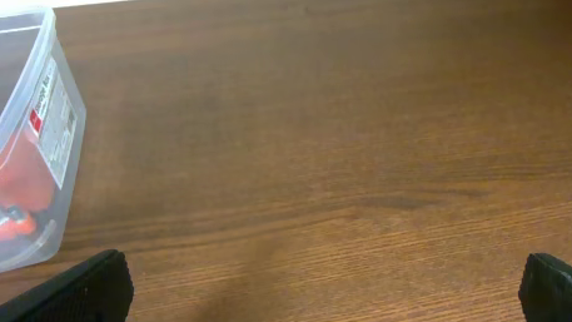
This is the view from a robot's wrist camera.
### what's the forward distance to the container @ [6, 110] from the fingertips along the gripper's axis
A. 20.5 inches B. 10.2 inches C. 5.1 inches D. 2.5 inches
C.

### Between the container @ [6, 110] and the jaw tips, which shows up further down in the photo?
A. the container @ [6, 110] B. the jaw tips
B.

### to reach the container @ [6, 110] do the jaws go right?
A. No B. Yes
A.

